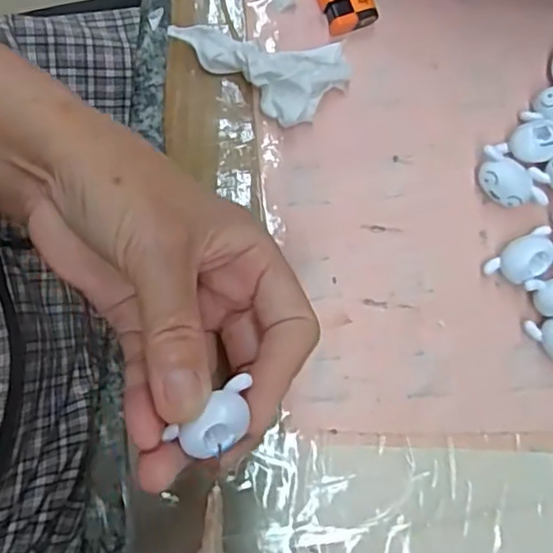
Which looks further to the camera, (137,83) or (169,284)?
(137,83)

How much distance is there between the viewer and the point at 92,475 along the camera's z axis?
11.16 inches

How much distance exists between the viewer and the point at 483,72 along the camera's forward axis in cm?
30.1

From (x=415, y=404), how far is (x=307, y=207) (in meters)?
0.096

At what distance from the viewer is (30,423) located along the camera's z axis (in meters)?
0.383

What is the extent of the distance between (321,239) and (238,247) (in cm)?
6.4

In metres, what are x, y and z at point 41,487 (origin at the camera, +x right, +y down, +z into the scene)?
(-0.147, 0.128, 0.401)

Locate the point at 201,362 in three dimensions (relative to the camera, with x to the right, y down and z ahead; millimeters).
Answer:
(-25, 27, 211)

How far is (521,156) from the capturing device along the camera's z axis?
29.3 centimetres

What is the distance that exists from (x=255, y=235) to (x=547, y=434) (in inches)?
6.24

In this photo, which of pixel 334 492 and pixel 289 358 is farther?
pixel 334 492

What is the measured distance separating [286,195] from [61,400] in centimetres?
23.6

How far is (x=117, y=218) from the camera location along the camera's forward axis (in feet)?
0.687

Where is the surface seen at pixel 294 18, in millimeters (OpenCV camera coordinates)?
(8, -124, 291)

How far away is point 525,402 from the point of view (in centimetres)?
29.8

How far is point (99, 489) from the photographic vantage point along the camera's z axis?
28.3cm

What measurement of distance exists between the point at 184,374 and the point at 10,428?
0.197 m

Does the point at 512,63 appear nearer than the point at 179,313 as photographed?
No

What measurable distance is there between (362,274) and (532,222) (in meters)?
0.080

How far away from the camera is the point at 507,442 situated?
295mm

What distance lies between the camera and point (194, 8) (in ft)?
0.933
